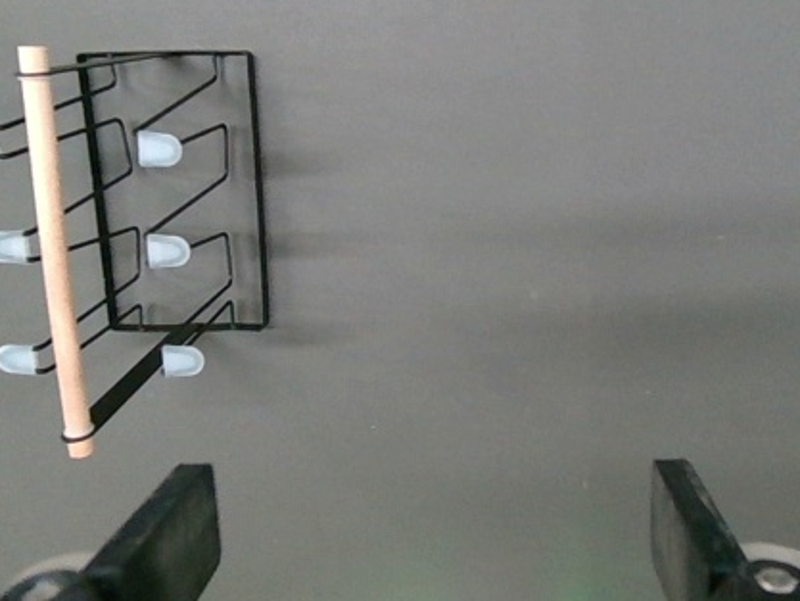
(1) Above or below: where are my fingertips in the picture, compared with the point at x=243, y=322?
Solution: The fingertips appear below the point at x=243, y=322 in the picture.
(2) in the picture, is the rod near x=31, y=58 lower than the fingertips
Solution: No.
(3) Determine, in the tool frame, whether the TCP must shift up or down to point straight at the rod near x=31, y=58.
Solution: It's up.
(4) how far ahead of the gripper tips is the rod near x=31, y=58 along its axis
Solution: About 188 mm, forward only.
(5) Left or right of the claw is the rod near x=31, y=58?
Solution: Hmm, left.
